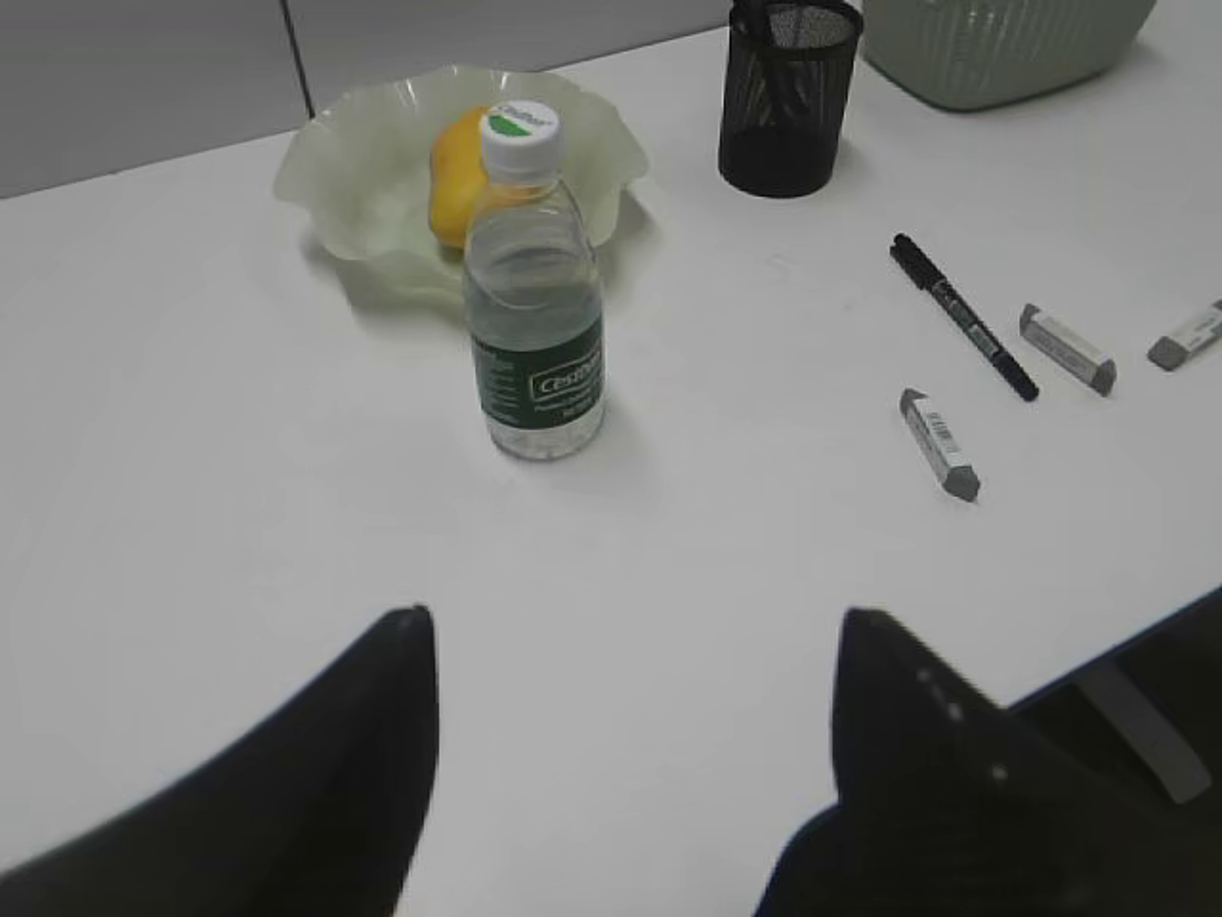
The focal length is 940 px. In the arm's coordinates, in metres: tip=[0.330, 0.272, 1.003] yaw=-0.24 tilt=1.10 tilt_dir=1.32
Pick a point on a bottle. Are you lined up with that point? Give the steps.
Bottle: pixel (539, 325)
Where the gripper would land if lowered straight down: below the image
Offset right in the image ≈ -0.032 m
Offset up in the image ≈ 0.243 m
Image right, in the arm's axes = (cos(yaw), sin(yaw)) = (cos(-0.24), sin(-0.24)) = (0.971, -0.238)
Image up, in the arm's axes = (-sin(yaw), cos(yaw)) = (0.238, 0.971)
Move = offset right × image right + offset up × image up = -0.032 × (0.971, -0.238) + 0.243 × (0.238, 0.971) = (0.027, 0.244) m
Target = tip + move = (0.330, 0.272) + (0.027, 0.244) = (0.357, 0.516) m
Length of the move = √(0.027² + 0.244²) = 0.245 m
Lined up (within 0.02 m)? 0.245 ≥ 0.02, so no
